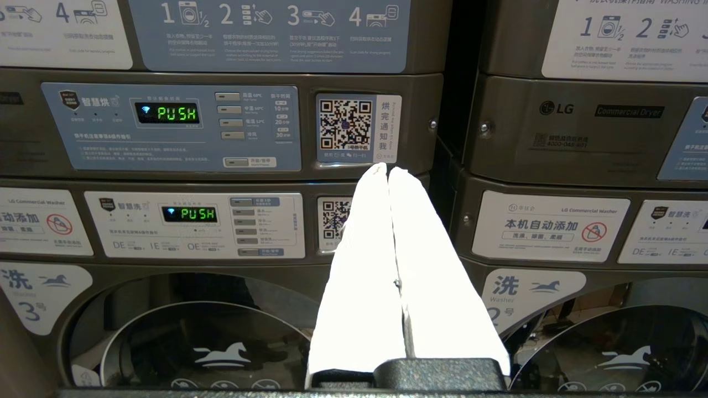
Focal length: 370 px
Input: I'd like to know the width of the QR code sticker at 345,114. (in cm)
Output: Somewhere near 6.2cm.
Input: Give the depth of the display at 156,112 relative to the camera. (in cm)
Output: 41.5cm.
